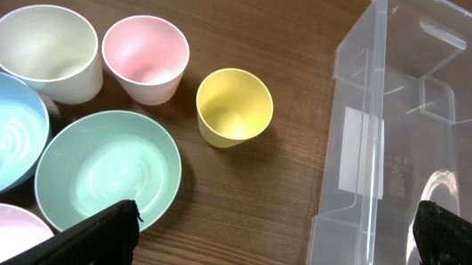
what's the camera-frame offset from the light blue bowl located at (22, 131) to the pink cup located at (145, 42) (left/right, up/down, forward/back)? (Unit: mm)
113 mm right, 95 mm up and 25 mm forward
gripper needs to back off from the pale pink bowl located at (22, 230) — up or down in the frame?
Up
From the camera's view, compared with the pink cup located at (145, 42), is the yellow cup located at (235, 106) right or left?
Right
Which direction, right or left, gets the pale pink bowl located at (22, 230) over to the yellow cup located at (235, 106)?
Right
